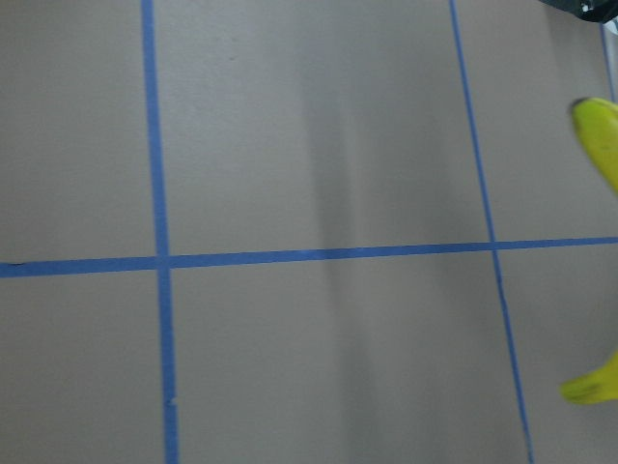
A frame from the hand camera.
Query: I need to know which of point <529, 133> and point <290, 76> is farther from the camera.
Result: Point <529, 133> is more distant.
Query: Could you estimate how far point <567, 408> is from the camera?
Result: 560 mm, roughly.
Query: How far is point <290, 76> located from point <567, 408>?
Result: 520 mm
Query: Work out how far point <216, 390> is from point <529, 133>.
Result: Estimated: 550 mm.
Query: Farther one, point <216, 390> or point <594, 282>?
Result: My answer is point <594, 282>.
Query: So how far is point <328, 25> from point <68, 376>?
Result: About 412 mm, straight-line.
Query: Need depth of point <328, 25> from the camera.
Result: It's about 484 mm away.
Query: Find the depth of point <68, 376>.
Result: 300 mm from the camera.
